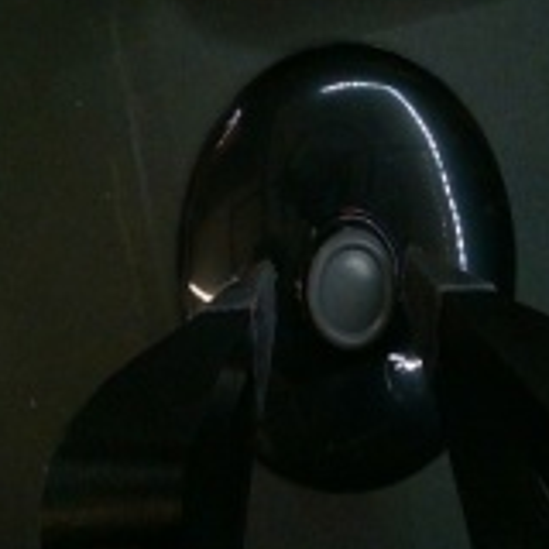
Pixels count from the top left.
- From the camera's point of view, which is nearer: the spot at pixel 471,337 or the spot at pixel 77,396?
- the spot at pixel 471,337
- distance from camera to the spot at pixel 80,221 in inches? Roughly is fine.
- 7 in
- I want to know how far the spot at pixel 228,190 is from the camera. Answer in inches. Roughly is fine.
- 7 in
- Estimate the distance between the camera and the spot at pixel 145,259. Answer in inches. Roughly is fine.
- 7 in
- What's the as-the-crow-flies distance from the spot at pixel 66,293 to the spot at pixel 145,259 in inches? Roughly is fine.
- 1 in
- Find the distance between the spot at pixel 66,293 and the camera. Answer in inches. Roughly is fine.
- 8 in
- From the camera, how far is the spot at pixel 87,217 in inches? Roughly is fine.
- 7 in
